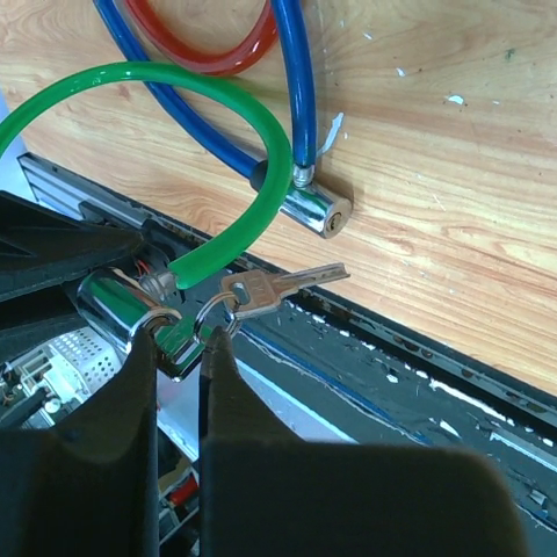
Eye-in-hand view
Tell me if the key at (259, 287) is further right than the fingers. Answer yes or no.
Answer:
yes
